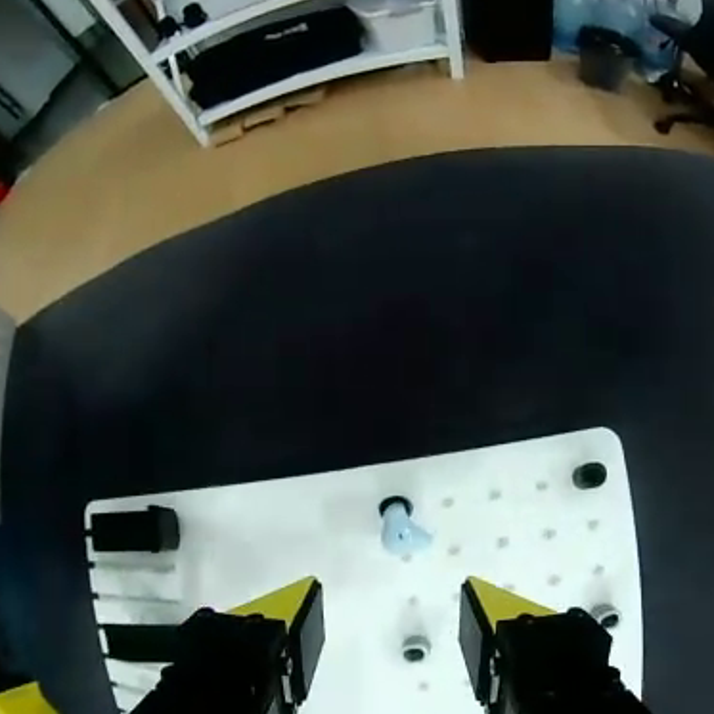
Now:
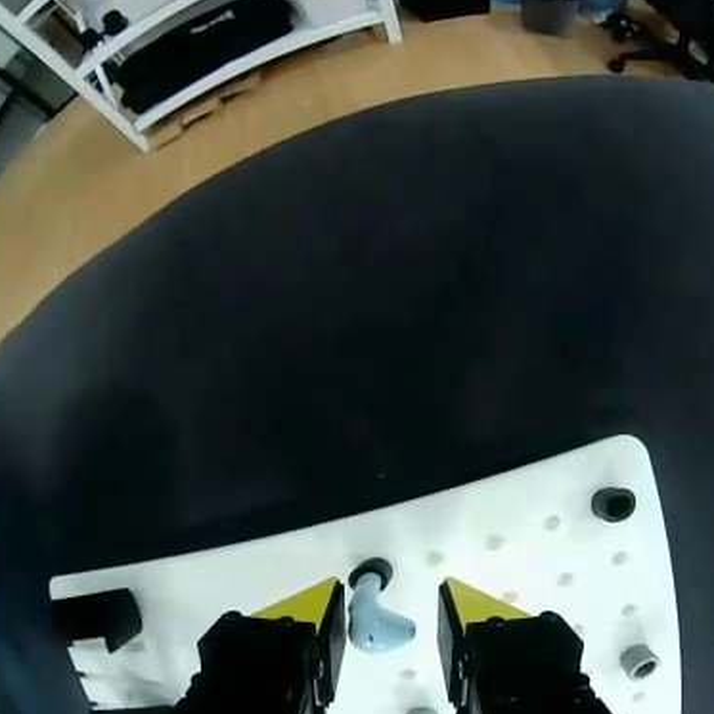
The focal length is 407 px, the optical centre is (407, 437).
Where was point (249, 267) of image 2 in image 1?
[326, 266]
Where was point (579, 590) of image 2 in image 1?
[558, 545]
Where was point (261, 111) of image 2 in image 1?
[322, 129]
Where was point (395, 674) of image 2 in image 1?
[403, 599]
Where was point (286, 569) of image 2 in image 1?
[323, 501]
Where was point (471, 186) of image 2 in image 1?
[508, 228]
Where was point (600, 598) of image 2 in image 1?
[575, 555]
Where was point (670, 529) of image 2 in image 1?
[637, 507]
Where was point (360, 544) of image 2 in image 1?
[387, 485]
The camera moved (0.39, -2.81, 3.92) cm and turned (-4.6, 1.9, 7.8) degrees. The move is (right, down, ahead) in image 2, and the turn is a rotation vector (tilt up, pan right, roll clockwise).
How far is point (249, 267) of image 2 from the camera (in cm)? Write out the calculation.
Match in image 1: (326, 266)
Lens distortion: too large to triangulate
Estimated depth ~ 15.5 cm
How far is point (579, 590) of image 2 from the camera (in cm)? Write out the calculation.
Match in image 1: (558, 545)
Lens distortion: too large to triangulate
Estimated depth ~ 12.2 cm
